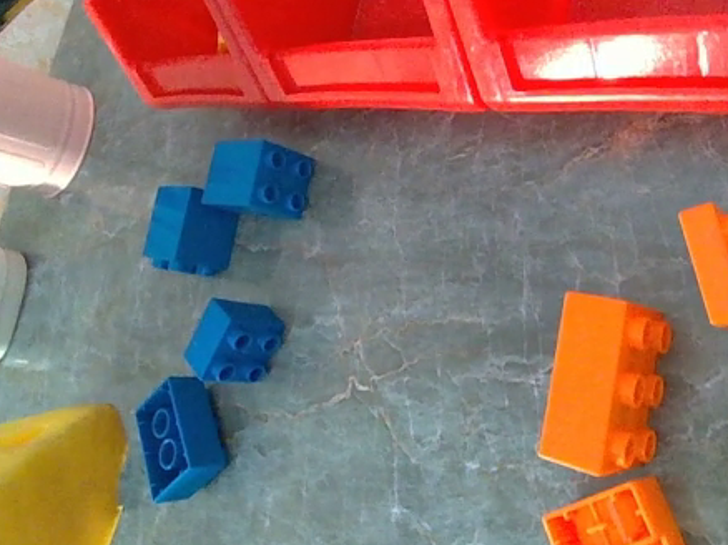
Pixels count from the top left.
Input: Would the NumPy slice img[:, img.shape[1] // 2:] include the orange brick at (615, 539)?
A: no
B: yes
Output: B
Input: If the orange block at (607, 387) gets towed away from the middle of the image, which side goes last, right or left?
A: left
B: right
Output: A
